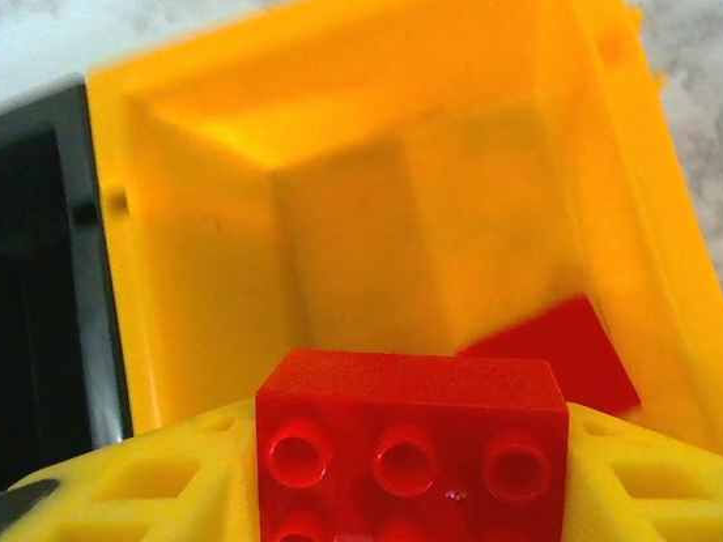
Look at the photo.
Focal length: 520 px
Vertical direction of the red lego at (383, 447) from the yellow-orange bin at (421, 153) in the frame: down
Pushing the yellow-orange bin at (421, 153) to the red lego at (383, 447) moves it, in depth from the camera, closer
